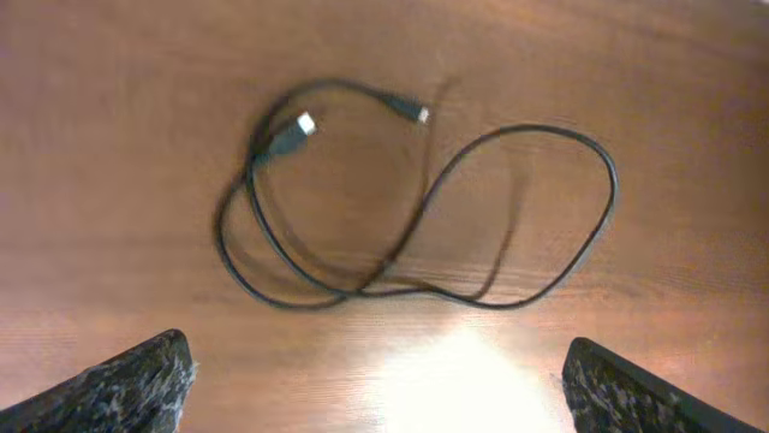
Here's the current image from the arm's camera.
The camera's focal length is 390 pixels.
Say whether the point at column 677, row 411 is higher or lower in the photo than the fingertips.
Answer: lower
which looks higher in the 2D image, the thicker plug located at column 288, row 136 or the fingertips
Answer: the thicker plug located at column 288, row 136
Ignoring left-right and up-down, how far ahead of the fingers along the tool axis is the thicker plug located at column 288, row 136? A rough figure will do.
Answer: 23 cm
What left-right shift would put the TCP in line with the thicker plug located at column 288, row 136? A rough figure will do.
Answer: left: 8 cm
